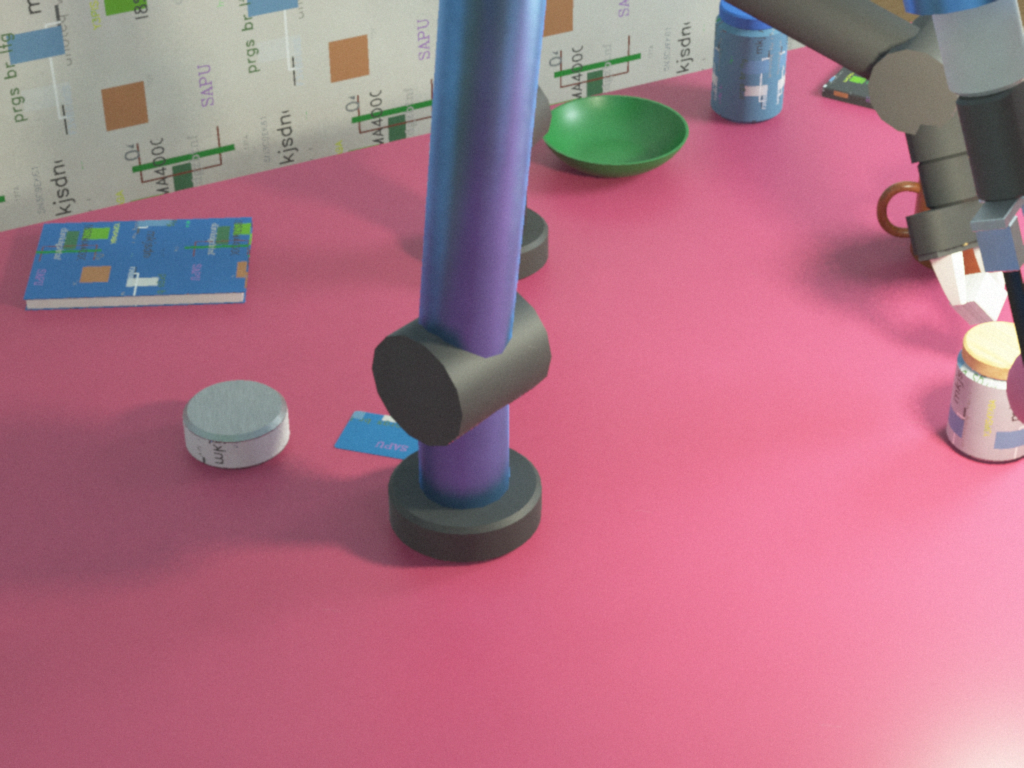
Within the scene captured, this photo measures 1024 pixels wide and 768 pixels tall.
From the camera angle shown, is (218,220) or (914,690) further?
(218,220)

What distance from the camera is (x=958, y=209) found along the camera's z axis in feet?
5.342

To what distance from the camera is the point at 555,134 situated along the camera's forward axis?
2040mm

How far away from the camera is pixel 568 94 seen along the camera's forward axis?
2520mm

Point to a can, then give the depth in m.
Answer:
(236, 424), 1.604 m

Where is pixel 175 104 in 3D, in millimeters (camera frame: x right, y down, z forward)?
(-386, -320, 2280)

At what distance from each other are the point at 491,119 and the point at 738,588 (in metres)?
0.418

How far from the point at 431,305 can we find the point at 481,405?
0.271 feet

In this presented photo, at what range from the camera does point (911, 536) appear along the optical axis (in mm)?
1539

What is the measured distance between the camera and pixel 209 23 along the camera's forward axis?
2246 millimetres

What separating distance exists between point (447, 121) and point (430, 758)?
0.429 m

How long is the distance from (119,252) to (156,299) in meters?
0.086

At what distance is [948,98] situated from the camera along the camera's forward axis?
1606 mm

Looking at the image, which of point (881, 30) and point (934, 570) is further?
point (881, 30)

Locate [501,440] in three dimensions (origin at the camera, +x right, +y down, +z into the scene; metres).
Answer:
(-0.008, 0.042, 1.496)

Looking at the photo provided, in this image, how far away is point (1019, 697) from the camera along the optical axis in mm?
1394

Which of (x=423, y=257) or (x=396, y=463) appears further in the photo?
(x=396, y=463)

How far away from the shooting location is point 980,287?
1.643 meters

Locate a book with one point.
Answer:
(140, 264)
